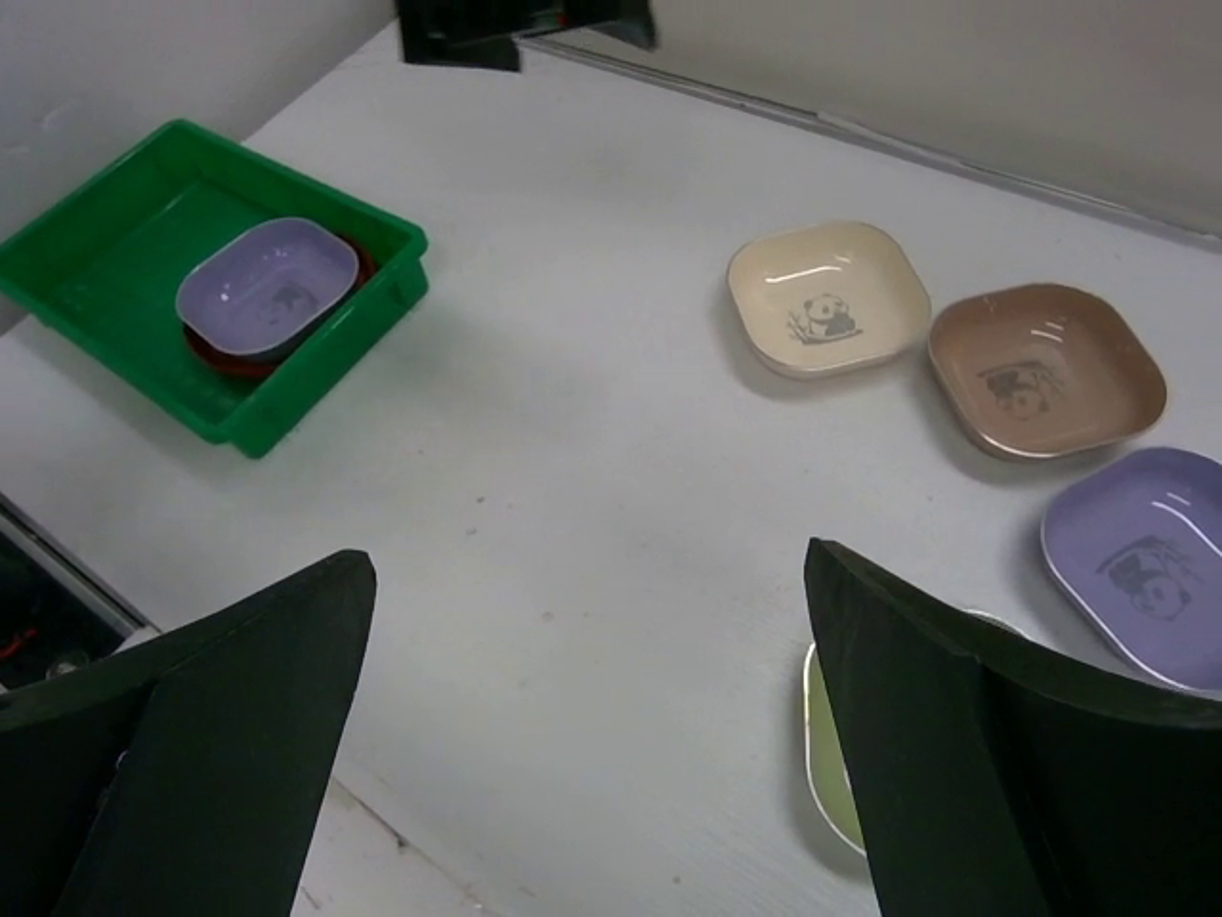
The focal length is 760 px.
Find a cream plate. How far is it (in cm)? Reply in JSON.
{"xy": [829, 297], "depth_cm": 62.7}
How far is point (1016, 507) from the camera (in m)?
0.52
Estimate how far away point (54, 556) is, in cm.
58.8
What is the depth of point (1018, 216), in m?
0.65
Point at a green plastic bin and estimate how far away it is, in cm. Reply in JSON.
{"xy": [100, 266], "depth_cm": 75.1}
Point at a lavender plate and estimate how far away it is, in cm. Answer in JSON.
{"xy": [1135, 530], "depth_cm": 49.4}
